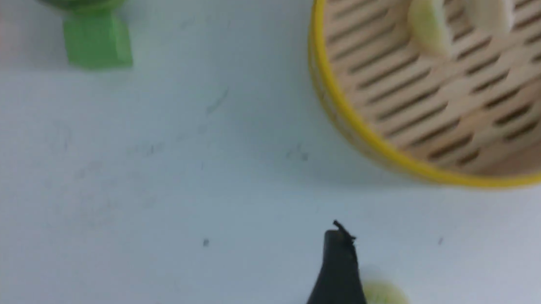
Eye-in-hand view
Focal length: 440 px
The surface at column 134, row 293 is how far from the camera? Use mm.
326 mm or so.
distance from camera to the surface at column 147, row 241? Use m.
About 0.327 m.
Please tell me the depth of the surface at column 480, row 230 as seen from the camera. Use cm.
It's 33.3 cm away.
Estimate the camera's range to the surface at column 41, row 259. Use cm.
Around 32.7 cm.
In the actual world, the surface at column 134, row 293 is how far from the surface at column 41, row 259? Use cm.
I get 7.1 cm.
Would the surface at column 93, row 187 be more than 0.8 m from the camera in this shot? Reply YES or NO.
NO
